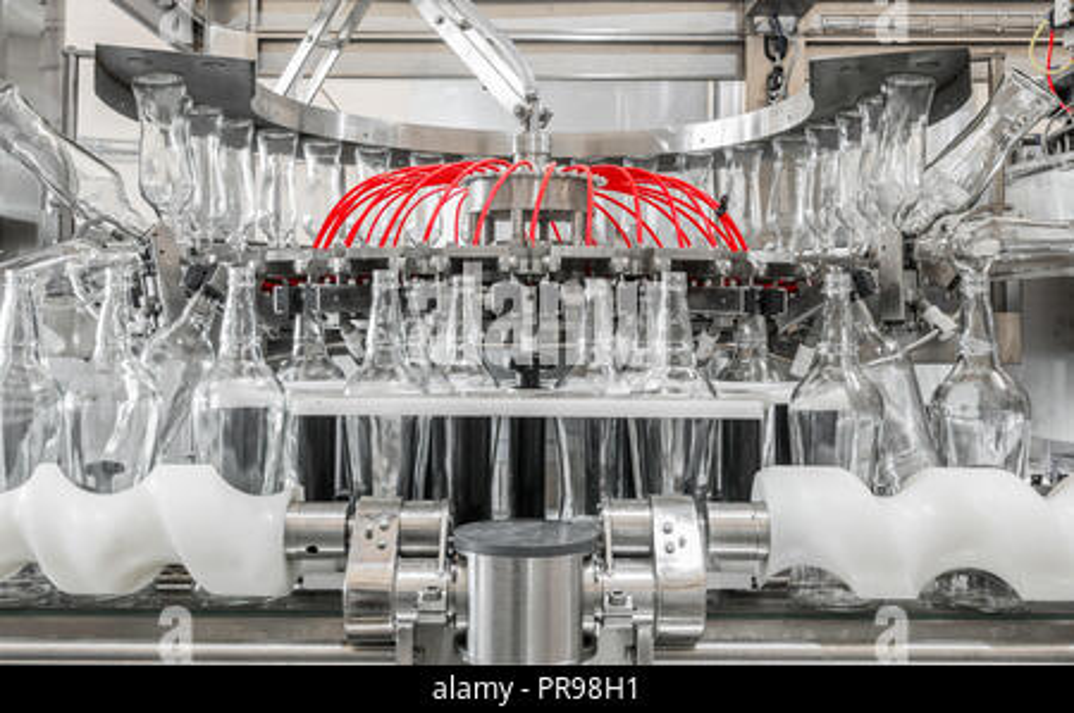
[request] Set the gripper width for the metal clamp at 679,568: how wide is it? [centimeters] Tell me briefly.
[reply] The span of the metal clamp at 679,568 from edge to edge is 3.8 centimeters.
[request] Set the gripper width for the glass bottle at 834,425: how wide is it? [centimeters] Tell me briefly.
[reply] The span of the glass bottle at 834,425 from edge to edge is 8.5 centimeters.
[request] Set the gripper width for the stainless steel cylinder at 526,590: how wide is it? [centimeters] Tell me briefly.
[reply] The span of the stainless steel cylinder at 526,590 from edge to edge is 10.3 centimeters.
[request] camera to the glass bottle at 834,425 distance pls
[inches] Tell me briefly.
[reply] The depth of the glass bottle at 834,425 is 43.0 inches.
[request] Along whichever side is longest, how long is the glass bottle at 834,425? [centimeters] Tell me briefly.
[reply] The true length of the glass bottle at 834,425, not its pixel size, is 32.2 centimeters.
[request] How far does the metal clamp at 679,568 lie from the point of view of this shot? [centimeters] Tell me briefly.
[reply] From where the picture was taken, the metal clamp at 679,568 is about 85.6 centimeters away.
